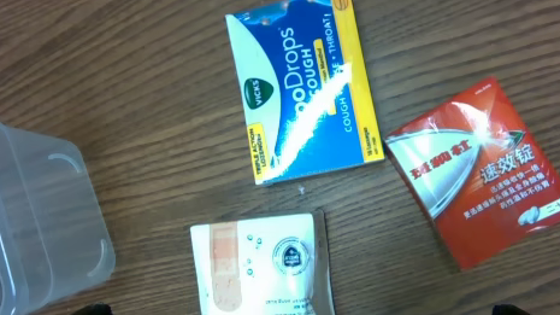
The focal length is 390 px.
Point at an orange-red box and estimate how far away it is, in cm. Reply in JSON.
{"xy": [493, 194], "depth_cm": 21.4}
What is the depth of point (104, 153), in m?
0.30
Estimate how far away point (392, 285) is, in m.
0.25
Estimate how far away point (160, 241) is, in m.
0.29
